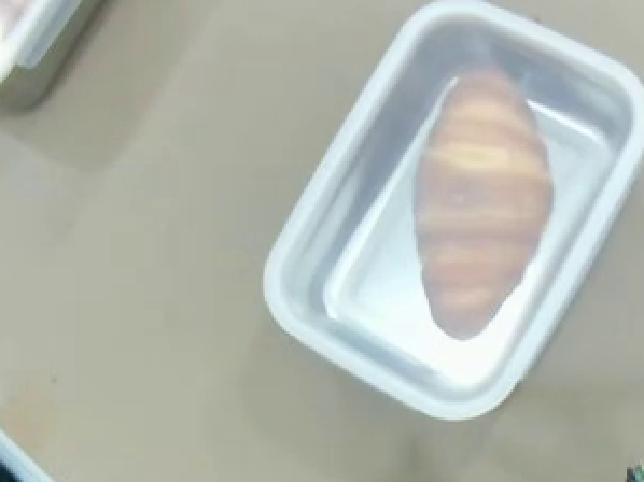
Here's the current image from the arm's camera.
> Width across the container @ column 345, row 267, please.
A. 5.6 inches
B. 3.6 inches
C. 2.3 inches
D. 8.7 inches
A. 5.6 inches
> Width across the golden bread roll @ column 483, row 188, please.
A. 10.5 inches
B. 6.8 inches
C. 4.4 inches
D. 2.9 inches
D. 2.9 inches
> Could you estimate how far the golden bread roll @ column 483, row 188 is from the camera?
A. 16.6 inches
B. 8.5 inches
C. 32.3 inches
A. 16.6 inches
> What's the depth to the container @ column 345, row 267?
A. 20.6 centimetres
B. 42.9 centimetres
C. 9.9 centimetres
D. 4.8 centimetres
B. 42.9 centimetres
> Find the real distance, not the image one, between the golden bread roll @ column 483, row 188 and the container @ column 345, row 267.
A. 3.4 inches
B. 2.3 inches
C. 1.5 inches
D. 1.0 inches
A. 3.4 inches
